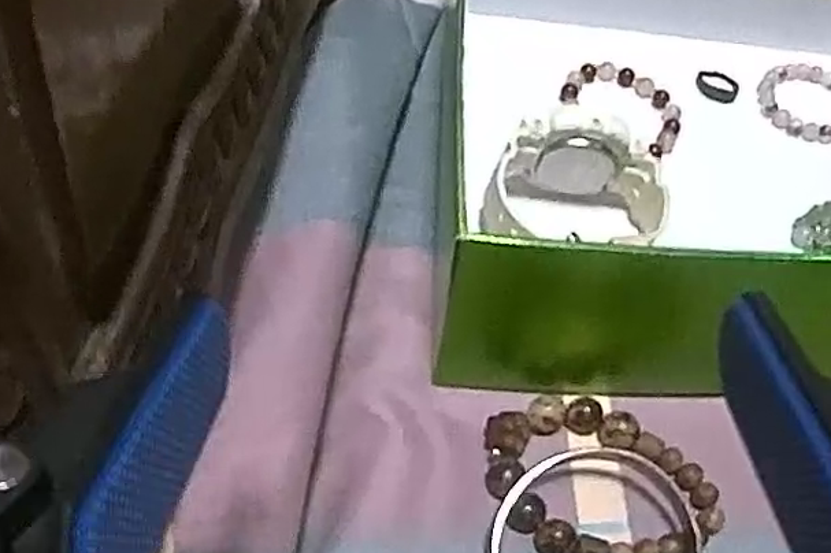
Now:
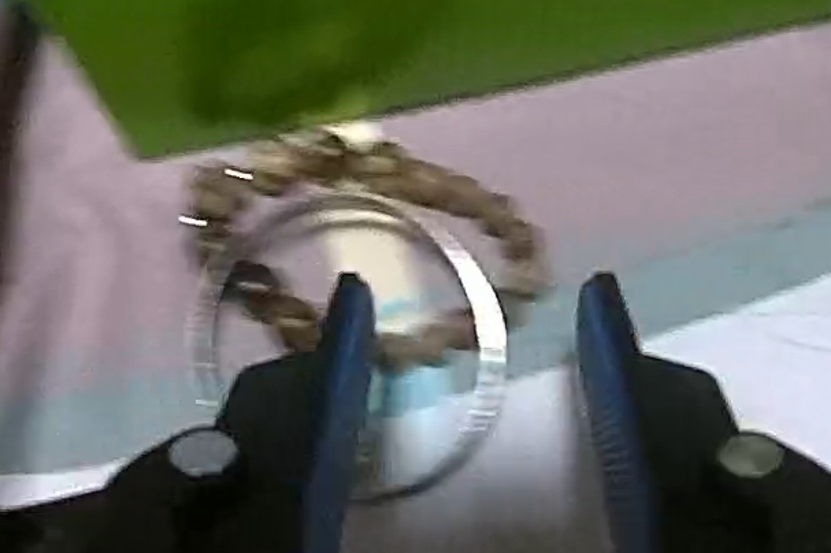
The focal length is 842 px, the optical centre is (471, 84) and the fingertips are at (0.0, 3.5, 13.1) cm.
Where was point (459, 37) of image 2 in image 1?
[679, 358]
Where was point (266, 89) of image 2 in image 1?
[547, 360]
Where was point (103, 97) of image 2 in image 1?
[436, 340]
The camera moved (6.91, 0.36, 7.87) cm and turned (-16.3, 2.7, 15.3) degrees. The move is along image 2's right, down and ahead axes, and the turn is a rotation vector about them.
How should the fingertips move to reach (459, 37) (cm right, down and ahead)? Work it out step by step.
Same point in image 1: (679, 358)
Lens distortion: too large to triangulate
Depth ≈ 17.3 cm
Right of the camera = (x - centre x) * depth / focal length = (459 - 471) * 17.3 / 842 = -0.2 cm
Down from the camera = (y - centre y) * depth / focal length = (37 - 84) * 17.3 / 842 = -1.0 cm
Offset = (right, down, depth) - fingertips = (-0.2, -1.0, 17.3) - (0.0, 3.5, 13.1) = (-0.2, -4.5, 4.2) cm
Is that point where the fingertips would close? no
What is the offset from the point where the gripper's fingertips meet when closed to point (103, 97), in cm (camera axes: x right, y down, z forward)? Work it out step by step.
Same point in image 1: (436, 340)
Lens distortion: too large to triangulate
Depth ≈ 16.2 cm
Right of the camera ≈ -7.6 cm
Down from the camera ≈ 0.3 cm
Offset = (right, down, depth) - fingertips = (-7.6, 0.3, 16.2) - (0.0, 3.5, 13.1) = (-7.6, -3.2, 3.1) cm
Is that point where the fingertips would close? no
